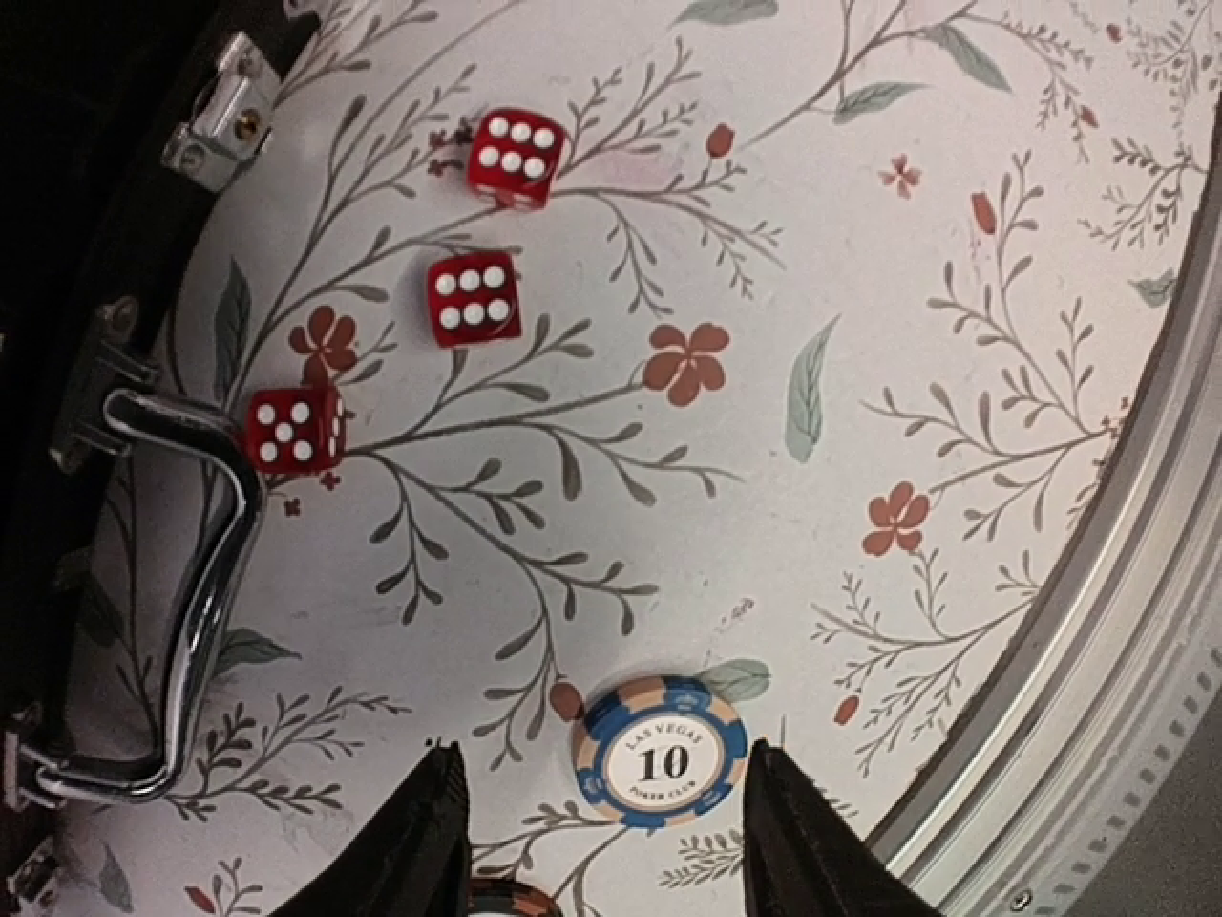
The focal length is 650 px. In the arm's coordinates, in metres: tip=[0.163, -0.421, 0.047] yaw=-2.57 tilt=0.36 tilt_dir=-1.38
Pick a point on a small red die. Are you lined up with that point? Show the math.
Small red die: at (520, 144)
Where the gripper would land: (580, 666)
Error right in the image ≈ -0.012 m
Error up in the image ≈ 0.104 m
Image right, in the arm's axes = (cos(yaw), sin(yaw)) = (cos(-2.57), sin(-2.57)) = (-0.841, -0.541)
Image up, in the arm's axes = (-sin(yaw), cos(yaw)) = (0.541, -0.841)
Move = error right × image right + error up × image up = -0.012 × (-0.841, -0.541) + 0.104 × (0.541, -0.841) = (0.066, -0.081) m
Goal = tip + move = (0.163, -0.421) + (0.066, -0.081) = (0.229, -0.502) m
Distance to move = √(0.066² + (-0.081)²) = 0.104 m
Lined up (within 0.02 m)? 0.104 ≥ 0.02, so no
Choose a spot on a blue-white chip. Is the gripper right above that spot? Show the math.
Blue-white chip: at (659, 744)
Where the gripper would land: (580, 666)
Error right in the image ≈ 0.017 m
Error up in the image ≈ -0.018 m
Image right, in the arm's axes = (cos(yaw), sin(yaw)) = (cos(-2.57), sin(-2.57)) = (-0.841, -0.541)
Image up, in the arm's axes = (-sin(yaw), cos(yaw)) = (0.541, -0.841)
Move = error right × image right + error up × image up = 0.017 × (-0.841, -0.541) + (-0.018) × (0.541, -0.841) = (-0.024, 0.006) m
Goal = tip + move = (0.163, -0.421) + (-0.024, 0.006) = (0.139, -0.415) m
Distance to move = √((-0.024)² + 0.006²) = 0.025 m
Lined up (within 0.02 m)? 0.025 ≥ 0.02, so no
